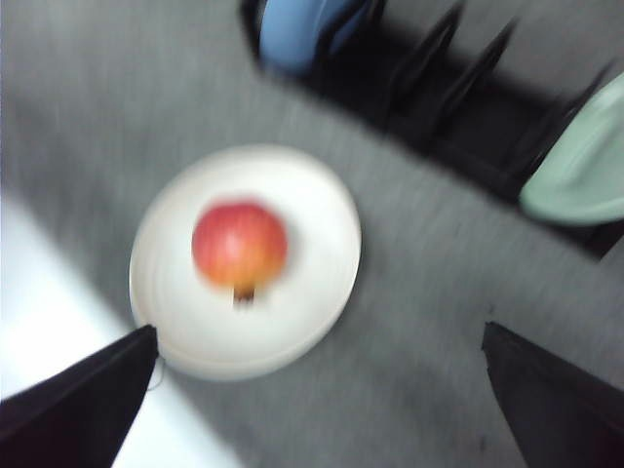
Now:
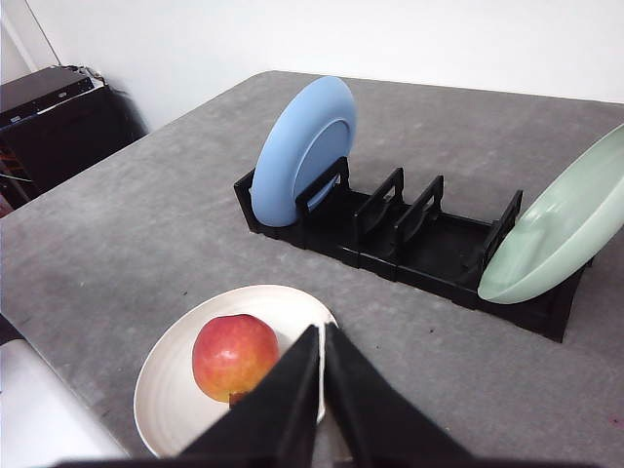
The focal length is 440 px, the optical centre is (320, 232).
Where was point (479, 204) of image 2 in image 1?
[544, 64]
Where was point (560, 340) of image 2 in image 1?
[598, 260]
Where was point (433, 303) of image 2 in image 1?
[465, 194]
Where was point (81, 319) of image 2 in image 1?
[60, 158]
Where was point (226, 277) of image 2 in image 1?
[226, 126]
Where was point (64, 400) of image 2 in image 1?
[54, 254]
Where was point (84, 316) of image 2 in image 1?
[63, 154]
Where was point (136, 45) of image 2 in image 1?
out of view
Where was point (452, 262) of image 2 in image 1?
[498, 146]
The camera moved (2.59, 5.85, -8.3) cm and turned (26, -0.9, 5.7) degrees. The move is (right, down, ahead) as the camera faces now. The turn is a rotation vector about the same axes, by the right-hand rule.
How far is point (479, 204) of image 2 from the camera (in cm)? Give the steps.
Match in image 1: (544, 64)
Lens distortion: small
With the camera's turn undone = (544, 64) rotated by (-26, 0.9, -5.7) degrees = (529, 250)
Disparity in x = 529 - 479 = 50 px
Pixels from centre = 529 - 320 = 209 px
Depth = (focal length * move right - pixels from centre * move ahead) / disparity = (440 * 2.59 - 209 * (-8.3)) / 50 = (1139.6 - (-1734.7)) / 50 = 2874.3 / 50 = 57.5 cm
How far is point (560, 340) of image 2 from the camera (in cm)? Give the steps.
Match in image 1: (598, 260)
Lens distortion: small
With the camera's turn undone = (598, 260) rotated by (-26, 0.9, -5.7) degrees = (658, 449)
Disparity in y = 449 - 340 = 109 px
Pixels from centre = 449 - 232 = 217 px
Depth = (focal length * move down - pixels from centre * move ahead) / disparity = (440 * 5.85 - 217 * (-8.3)) / 109 = (2574 - (-1801.1)) / 109 = 4375.1 / 109 = 40.1 cm
